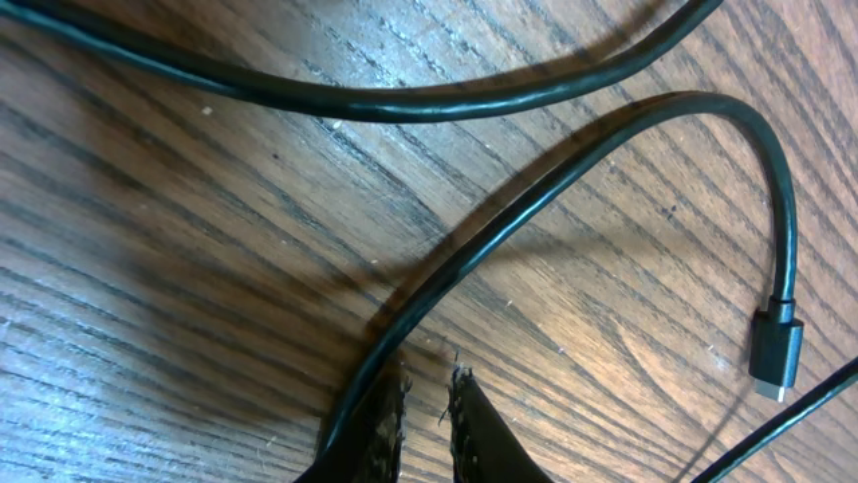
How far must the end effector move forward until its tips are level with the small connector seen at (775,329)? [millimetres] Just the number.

42

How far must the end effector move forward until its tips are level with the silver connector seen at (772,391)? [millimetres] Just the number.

43

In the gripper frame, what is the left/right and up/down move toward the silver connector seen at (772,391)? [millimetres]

right: 122 / down: 42

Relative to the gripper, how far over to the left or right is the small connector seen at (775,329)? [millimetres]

right: 112

